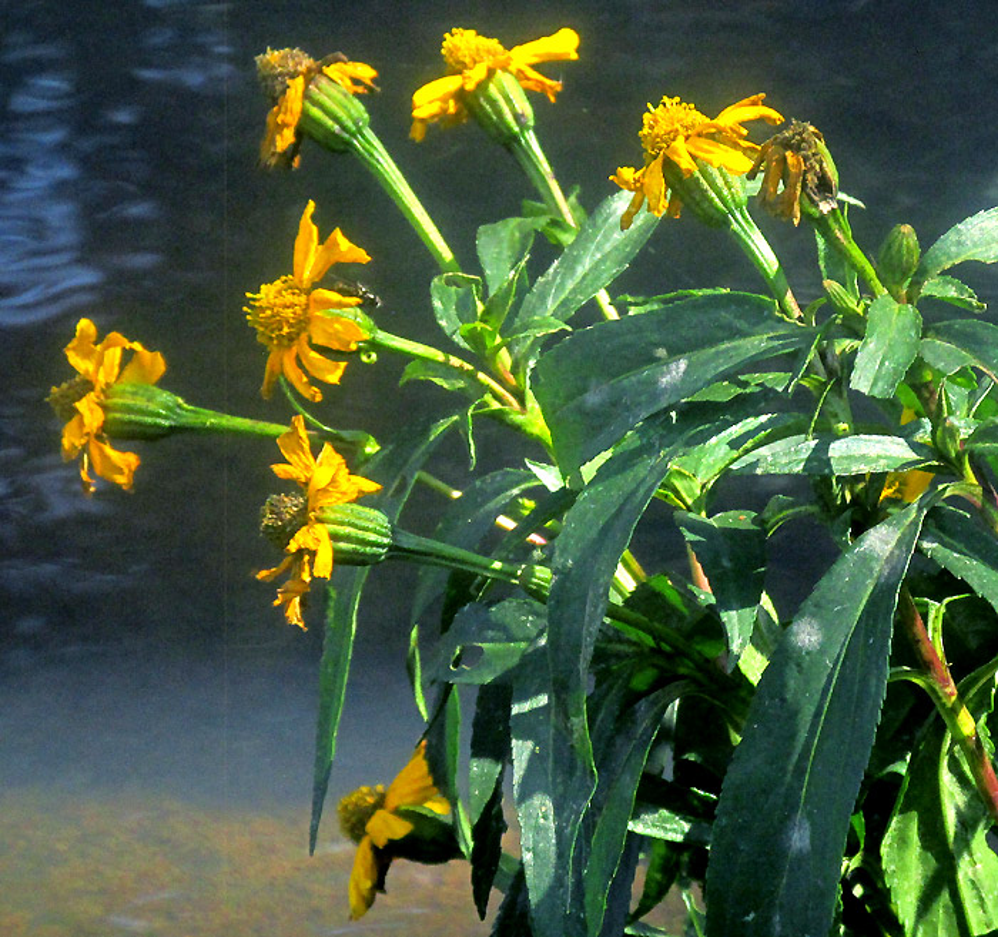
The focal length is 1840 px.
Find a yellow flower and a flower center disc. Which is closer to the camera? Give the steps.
Yellow flower: at (305, 522), depth ~ 33.0 cm
Flower center disc: at (278, 313), depth ~ 36.4 cm
Depths: 33.0 < 36.4
Closer: yellow flower
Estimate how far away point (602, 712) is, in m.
0.339
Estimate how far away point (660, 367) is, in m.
0.312
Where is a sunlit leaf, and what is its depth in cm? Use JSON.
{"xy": [810, 748], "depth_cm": 29.1}
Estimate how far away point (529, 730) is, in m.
0.322
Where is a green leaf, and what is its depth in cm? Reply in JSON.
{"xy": [351, 592], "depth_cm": 35.5}
